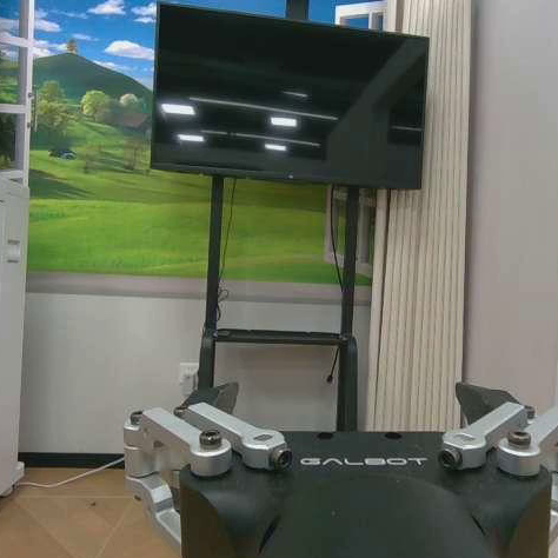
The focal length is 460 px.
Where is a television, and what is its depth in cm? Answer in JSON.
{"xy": [290, 99], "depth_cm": 161.4}
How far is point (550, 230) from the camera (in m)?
1.337
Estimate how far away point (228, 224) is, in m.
1.857
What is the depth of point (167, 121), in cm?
156.2
